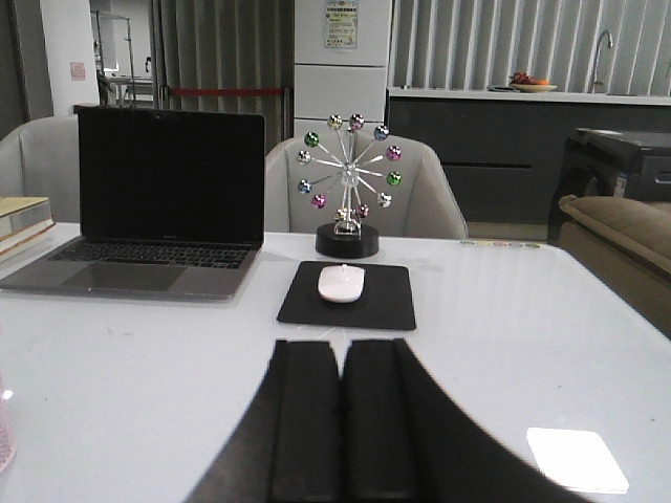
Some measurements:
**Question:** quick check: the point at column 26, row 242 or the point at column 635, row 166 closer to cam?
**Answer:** the point at column 26, row 242

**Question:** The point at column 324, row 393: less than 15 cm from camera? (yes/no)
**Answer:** yes

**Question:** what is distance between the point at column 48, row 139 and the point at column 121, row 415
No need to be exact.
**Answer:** 97 cm

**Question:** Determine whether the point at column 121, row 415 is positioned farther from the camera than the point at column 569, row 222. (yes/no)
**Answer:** no

